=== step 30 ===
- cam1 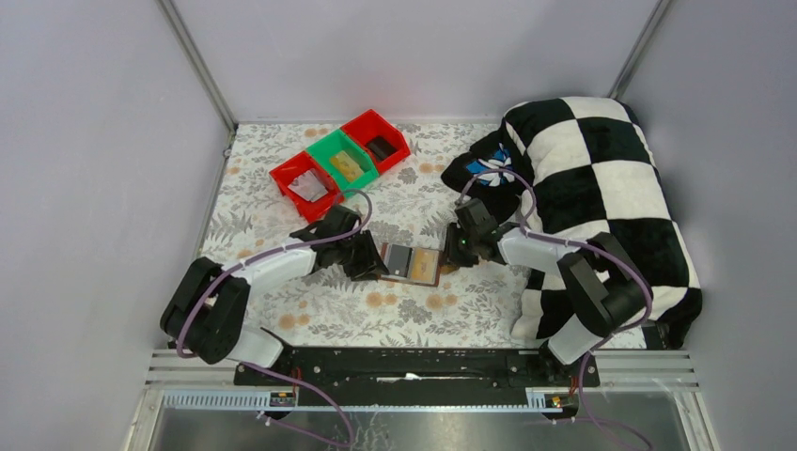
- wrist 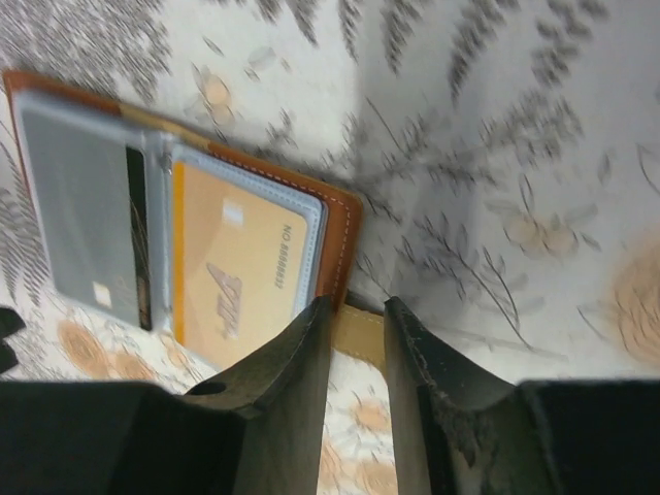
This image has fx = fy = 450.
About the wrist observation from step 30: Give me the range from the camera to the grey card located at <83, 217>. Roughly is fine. Its depth is about 18 cm.
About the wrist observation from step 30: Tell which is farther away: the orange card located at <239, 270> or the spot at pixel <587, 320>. The orange card located at <239, 270> is the farther one.
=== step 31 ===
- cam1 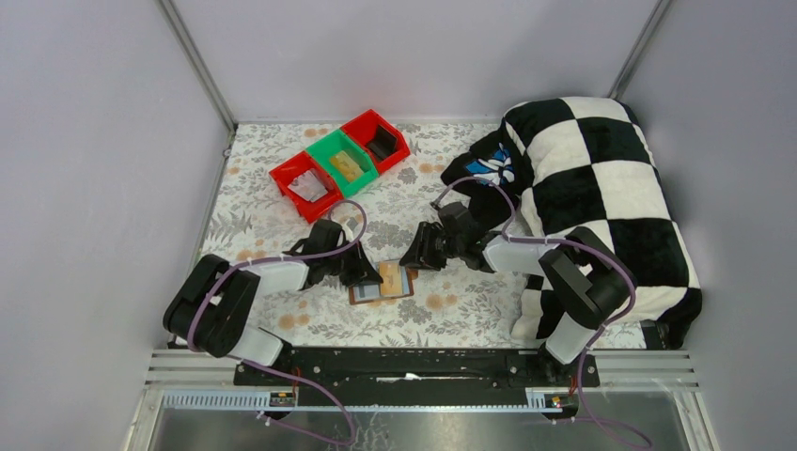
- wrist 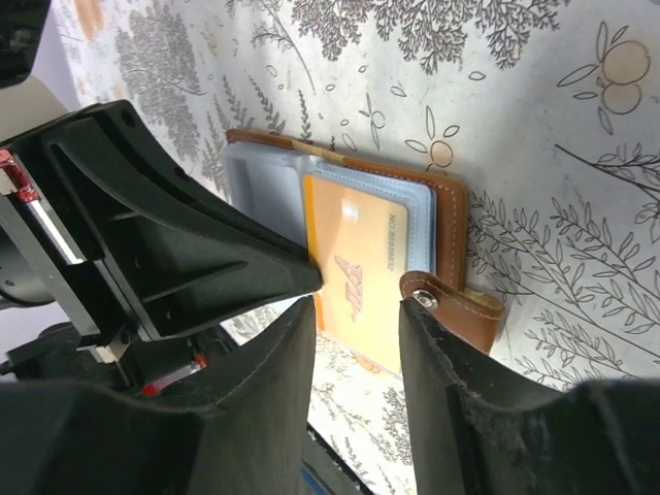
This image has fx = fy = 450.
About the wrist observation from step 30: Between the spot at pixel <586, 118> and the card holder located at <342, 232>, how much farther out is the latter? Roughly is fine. The card holder located at <342, 232> sits 4 cm further back.
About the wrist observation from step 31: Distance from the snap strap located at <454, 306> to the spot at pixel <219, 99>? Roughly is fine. They're about 19 cm apart.
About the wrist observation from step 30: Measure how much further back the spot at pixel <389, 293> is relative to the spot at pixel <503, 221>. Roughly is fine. Estimated 3 cm.
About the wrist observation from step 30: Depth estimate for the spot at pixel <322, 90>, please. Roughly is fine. I'd estimate 13 cm.
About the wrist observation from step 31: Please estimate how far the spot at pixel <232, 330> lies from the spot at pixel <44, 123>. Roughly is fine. approx 24 cm
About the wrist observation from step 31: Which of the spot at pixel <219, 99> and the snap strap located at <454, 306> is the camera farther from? I think the spot at pixel <219, 99>.
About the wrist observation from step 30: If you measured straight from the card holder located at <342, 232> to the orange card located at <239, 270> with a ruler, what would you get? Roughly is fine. My estimate is 4 cm.
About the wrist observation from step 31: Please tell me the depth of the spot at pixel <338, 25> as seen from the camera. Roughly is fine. The spot at pixel <338, 25> sits about 17 cm away.
